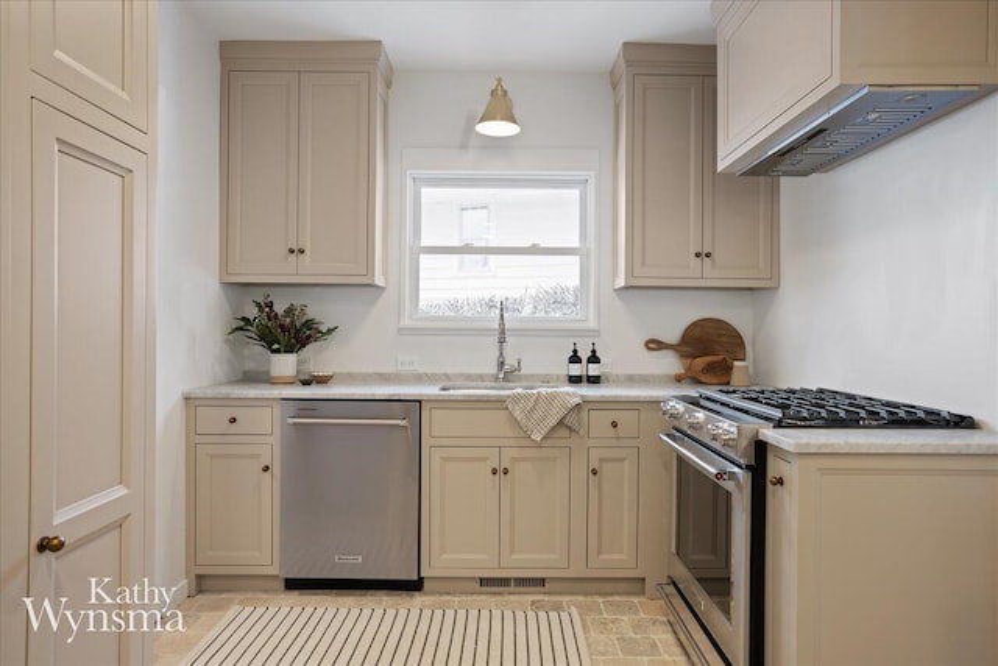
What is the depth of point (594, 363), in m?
3.367
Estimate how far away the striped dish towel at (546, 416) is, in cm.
283.8
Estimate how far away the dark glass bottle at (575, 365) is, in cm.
340.2
